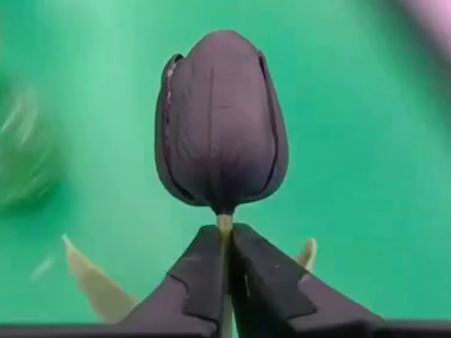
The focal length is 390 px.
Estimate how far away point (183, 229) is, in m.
0.28
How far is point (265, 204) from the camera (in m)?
0.30
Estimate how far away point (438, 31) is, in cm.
42.7
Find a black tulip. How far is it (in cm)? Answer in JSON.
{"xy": [220, 125], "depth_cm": 10.1}
